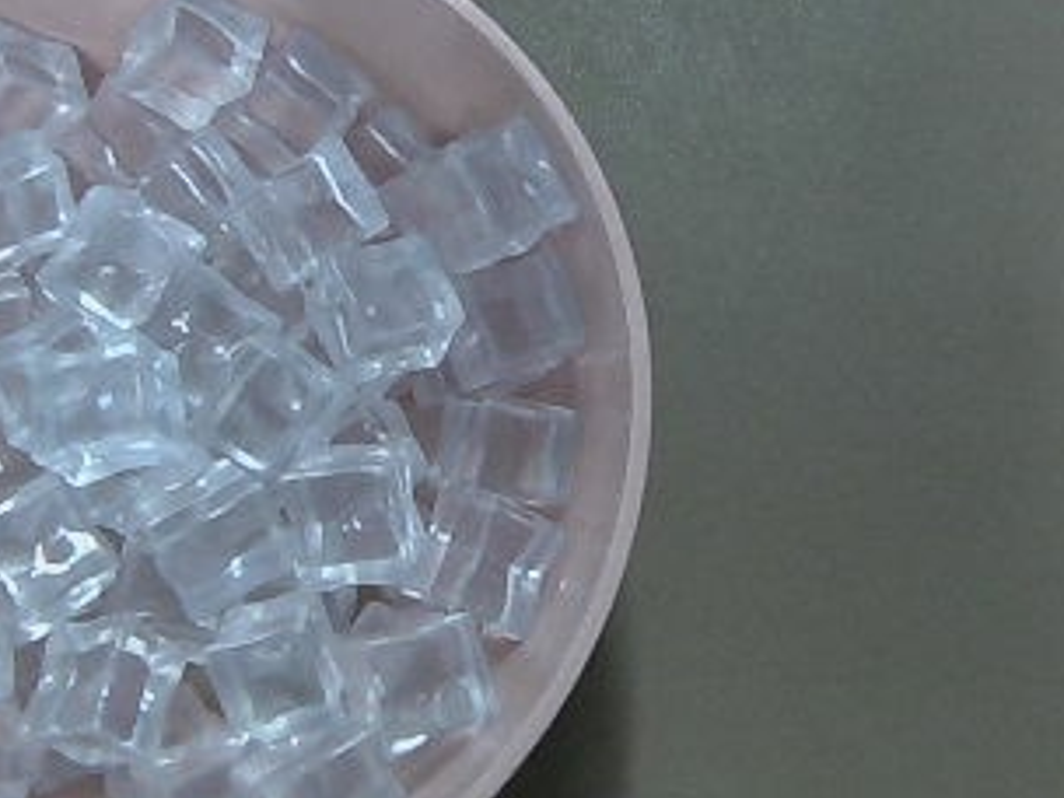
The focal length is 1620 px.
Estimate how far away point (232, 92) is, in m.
0.342
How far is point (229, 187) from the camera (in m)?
0.338
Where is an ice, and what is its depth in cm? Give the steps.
Pixel: (19, 85)
Endpoints: (1, 18), (14, 132)
Apparent span = sqrt((14 - 1)**2 + (132 - 18)**2) = 115 px
True span ~ 2.4 cm
Depth = focal length * true span / apparent span = 1620 * 2.4 / 115 = 33.8 cm
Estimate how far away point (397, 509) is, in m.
0.324
